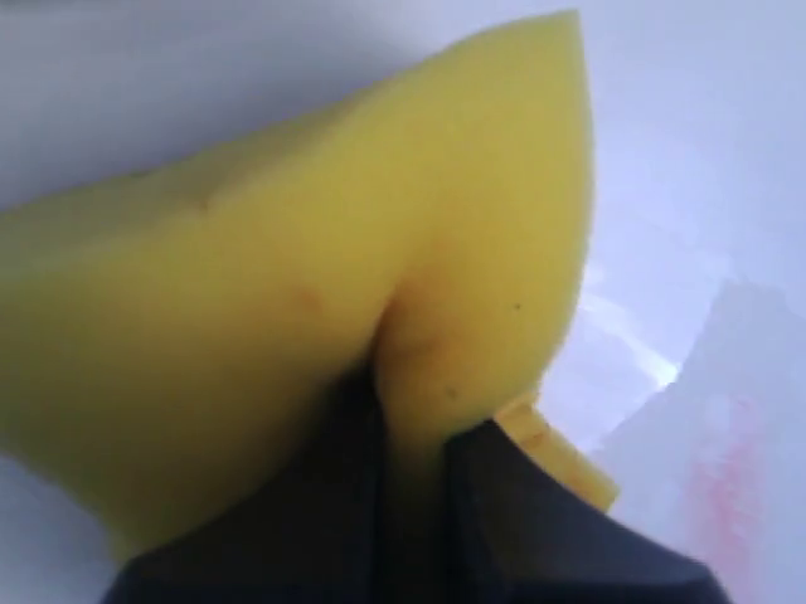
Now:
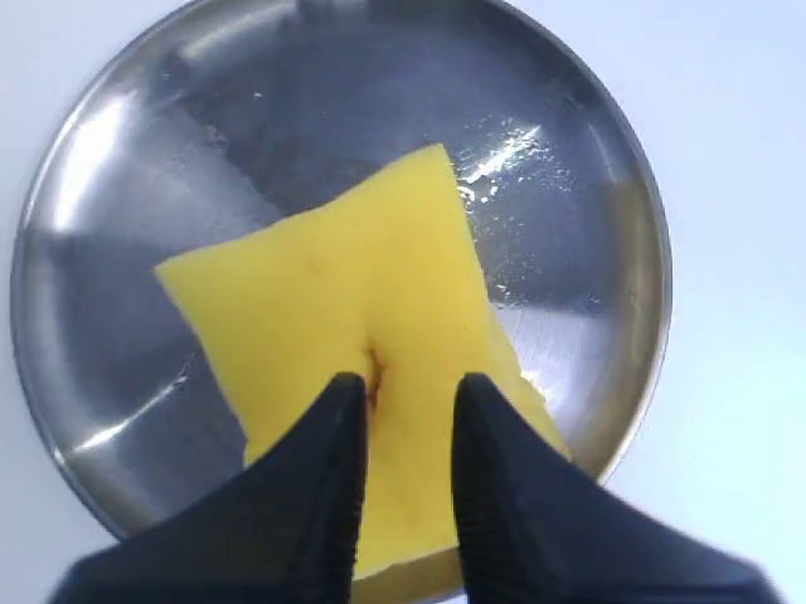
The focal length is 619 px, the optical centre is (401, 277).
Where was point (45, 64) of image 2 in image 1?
out of view
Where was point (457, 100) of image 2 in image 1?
out of view
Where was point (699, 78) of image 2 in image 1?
out of view
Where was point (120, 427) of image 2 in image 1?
out of view
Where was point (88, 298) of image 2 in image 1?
out of view
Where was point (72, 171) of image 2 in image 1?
out of view
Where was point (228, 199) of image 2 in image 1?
out of view
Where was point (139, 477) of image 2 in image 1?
out of view
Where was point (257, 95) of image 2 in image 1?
out of view
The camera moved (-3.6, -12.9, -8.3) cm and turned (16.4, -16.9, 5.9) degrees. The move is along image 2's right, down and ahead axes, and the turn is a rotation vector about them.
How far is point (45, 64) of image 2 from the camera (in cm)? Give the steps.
Match in image 1: out of view, so can't triangulate
Estimated depth ≈ 27.7 cm
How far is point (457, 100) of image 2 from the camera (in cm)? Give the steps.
Match in image 1: out of view, so can't triangulate
Estimated depth ≈ 25.5 cm
